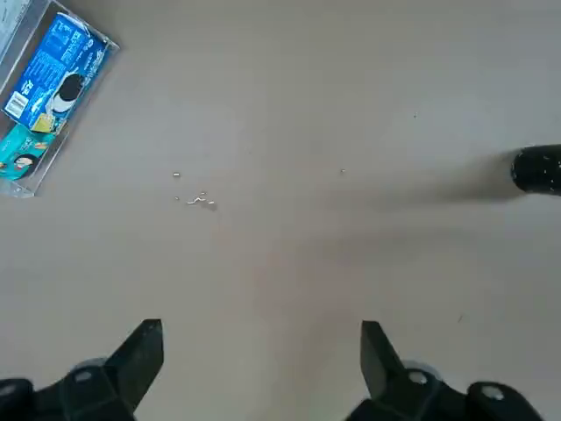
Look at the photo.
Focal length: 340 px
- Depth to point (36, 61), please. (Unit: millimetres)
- 510 mm
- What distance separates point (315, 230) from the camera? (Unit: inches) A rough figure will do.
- 25 in
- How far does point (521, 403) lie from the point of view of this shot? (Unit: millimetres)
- 83 mm
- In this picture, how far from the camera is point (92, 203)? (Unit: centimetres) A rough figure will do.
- 61 cm
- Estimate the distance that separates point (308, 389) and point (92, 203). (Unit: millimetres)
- 544 mm
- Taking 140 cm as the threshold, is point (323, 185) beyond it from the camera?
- no
